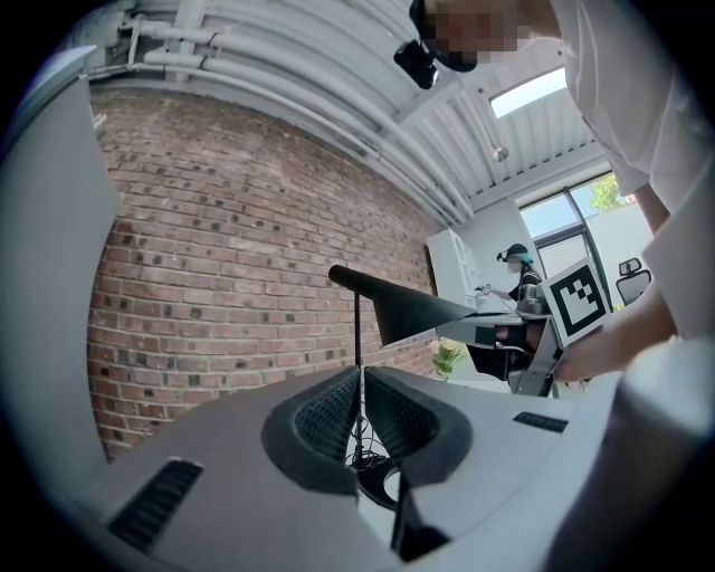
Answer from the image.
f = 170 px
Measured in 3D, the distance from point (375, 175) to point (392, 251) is 0.84 metres.
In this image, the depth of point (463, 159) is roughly 1.65 metres.
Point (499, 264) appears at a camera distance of 1.96 metres.
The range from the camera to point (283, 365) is 0.61 metres.
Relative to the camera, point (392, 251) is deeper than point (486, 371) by 1.11 metres.
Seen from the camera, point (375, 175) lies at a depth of 1.48 metres.
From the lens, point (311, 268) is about 0.80 metres away.
